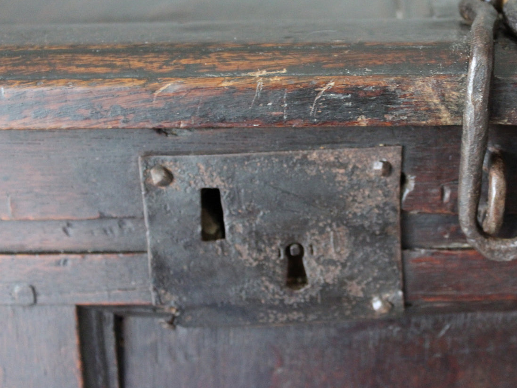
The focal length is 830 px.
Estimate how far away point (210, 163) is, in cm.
36.5
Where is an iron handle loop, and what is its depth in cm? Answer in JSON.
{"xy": [481, 116], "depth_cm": 33.0}
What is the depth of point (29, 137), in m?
0.366
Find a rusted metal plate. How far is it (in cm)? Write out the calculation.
Position in the image: (274, 235)
Edges: (148, 236), (399, 235)
Apparent span = sqrt((399 - 148)^2 + (236 - 235)^2) = 251 px
True span ≈ 11.4 cm
Depth = focal length * true span / apparent span = 830 * 11.4 / 251 = 37.7 cm
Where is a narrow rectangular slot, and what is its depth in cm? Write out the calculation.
Position in the image: (212, 215)
Edges: (209, 187), (213, 241)
Apparent span = sqrt((213 - 209)^2 + (241 - 187)^2) = 54 px
True span ≈ 2.4 cm
Depth = focal length * true span / apparent span = 830 * 2.4 / 54 = 36.9 cm
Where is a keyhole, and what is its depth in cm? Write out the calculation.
Position in the image: (295, 267)
Edges: (294, 243), (297, 290)
Apparent span = sqrt((297 - 294)^2 + (290 - 243)^2) = 47 px
True span ≈ 2.2 cm
Depth = focal length * true span / apparent span = 830 * 2.2 / 47 = 38.9 cm
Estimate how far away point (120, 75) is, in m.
0.341
